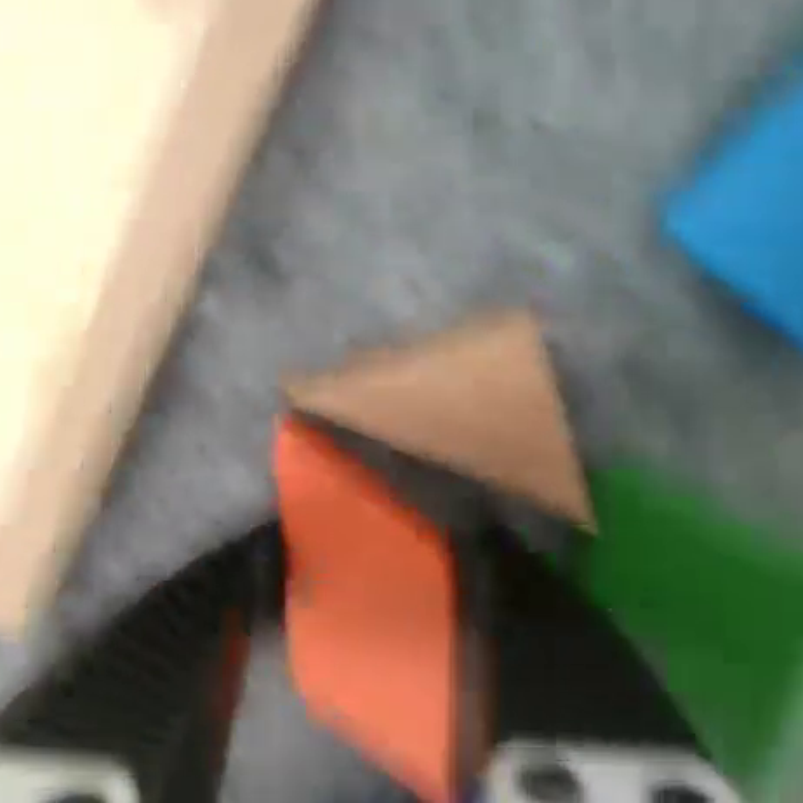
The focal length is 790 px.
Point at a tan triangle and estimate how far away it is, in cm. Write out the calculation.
Pixel: (466, 398)
Edges: (436, 461), (495, 317)
Span in pixels = sqrt((495 - 436)^2 + (461 - 317)^2) = 156 px
Real span ≈ 2.1 cm
Depth = focal length * real span / span in pixels = 790 * 2.1 / 156 = 10.6 cm
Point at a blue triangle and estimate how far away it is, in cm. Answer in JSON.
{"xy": [783, 216], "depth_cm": 9.0}
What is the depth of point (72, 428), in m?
0.105
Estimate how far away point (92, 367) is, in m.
0.102
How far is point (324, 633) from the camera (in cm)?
12.3
